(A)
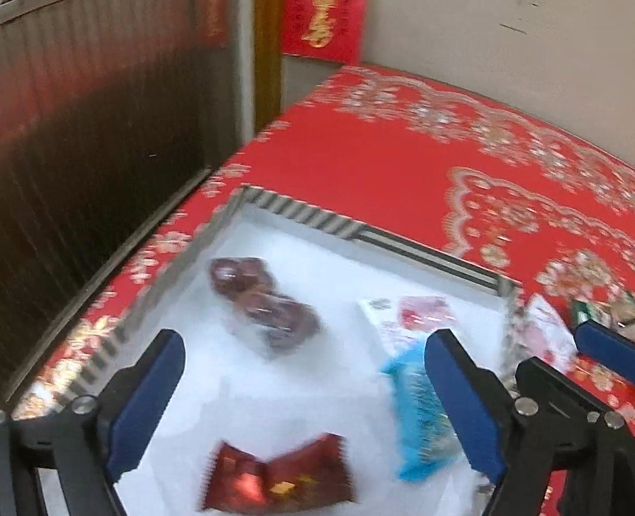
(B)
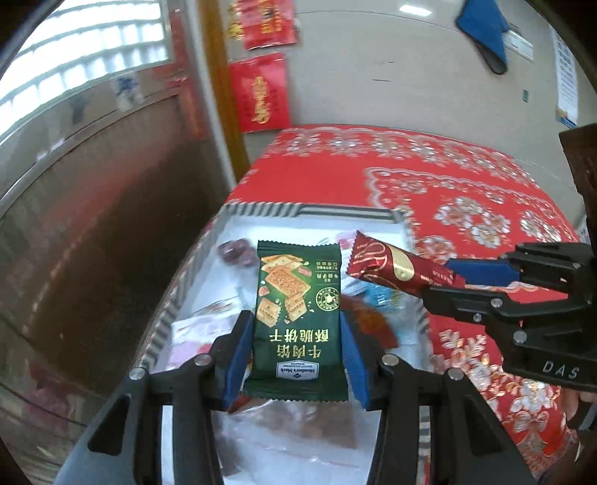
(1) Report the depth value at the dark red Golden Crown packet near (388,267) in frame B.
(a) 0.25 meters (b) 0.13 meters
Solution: b
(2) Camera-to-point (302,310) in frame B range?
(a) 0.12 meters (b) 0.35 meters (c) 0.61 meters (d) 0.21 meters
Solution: a
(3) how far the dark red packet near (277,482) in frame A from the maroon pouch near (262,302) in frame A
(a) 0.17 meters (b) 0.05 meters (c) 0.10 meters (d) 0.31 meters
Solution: c
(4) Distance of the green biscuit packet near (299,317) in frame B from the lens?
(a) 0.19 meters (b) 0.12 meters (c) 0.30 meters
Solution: b
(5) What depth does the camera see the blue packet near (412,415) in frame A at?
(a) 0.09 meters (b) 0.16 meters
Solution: b
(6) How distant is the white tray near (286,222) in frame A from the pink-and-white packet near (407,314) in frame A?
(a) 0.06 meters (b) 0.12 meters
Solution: b
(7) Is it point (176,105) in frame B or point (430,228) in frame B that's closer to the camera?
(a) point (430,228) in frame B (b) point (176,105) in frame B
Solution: a
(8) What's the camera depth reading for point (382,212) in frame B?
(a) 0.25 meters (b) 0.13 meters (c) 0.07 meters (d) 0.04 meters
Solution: a
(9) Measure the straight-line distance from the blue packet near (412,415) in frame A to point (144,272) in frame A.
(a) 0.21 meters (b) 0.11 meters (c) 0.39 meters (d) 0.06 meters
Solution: a
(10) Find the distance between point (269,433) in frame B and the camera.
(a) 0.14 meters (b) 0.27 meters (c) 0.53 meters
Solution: a
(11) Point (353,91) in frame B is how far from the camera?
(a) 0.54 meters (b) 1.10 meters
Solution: a
